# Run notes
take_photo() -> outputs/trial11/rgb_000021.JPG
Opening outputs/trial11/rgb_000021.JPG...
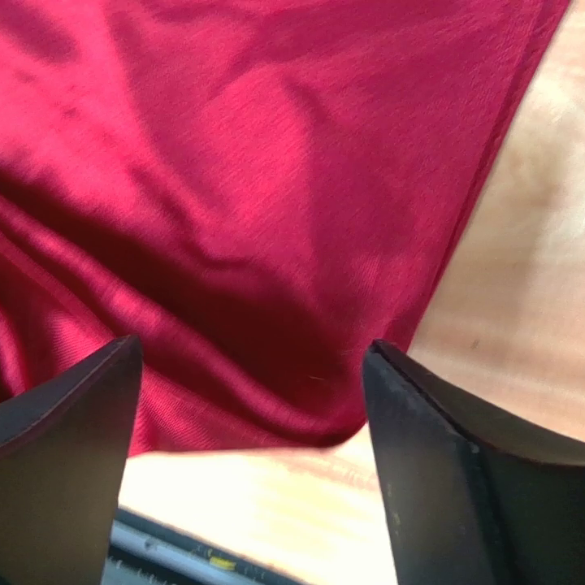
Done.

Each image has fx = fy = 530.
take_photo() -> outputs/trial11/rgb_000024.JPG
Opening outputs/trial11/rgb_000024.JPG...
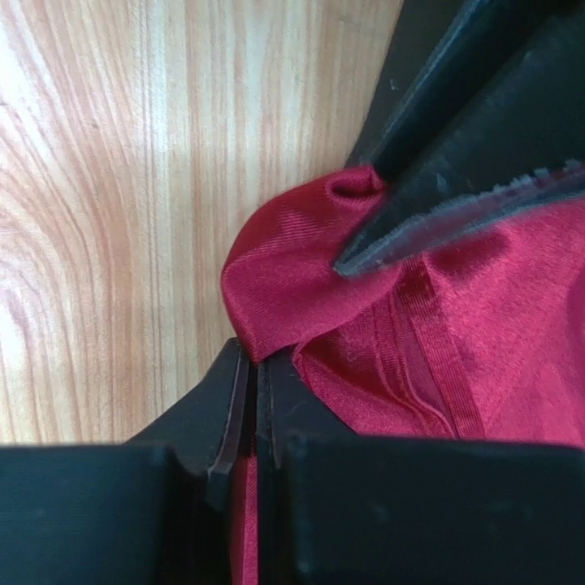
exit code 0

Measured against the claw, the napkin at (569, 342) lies right.
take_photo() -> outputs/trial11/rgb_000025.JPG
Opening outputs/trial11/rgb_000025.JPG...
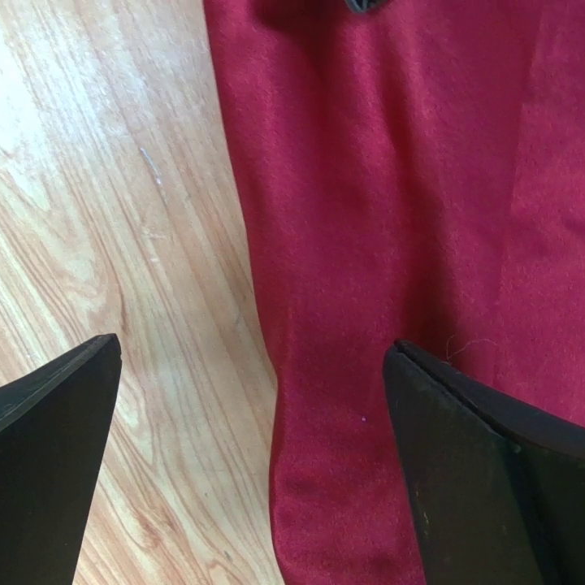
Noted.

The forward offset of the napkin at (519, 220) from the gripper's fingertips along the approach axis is 5 cm.
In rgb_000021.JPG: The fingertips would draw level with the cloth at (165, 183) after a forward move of 5 cm.
